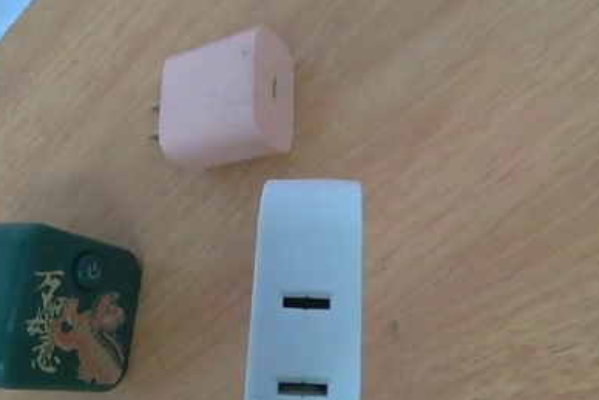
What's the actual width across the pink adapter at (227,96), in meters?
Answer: 0.051 m
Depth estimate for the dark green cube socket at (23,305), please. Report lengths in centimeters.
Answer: 19.7 cm
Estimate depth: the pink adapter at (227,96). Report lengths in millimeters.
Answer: 206 mm
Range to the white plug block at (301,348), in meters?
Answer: 0.087 m
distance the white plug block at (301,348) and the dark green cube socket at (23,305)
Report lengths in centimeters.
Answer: 14.3 cm
